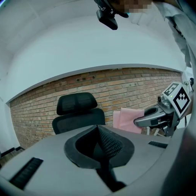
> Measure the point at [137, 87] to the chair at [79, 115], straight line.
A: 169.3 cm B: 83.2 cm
B
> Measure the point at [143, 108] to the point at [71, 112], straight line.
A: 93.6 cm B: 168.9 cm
A
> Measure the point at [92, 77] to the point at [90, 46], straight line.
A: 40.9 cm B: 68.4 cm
A
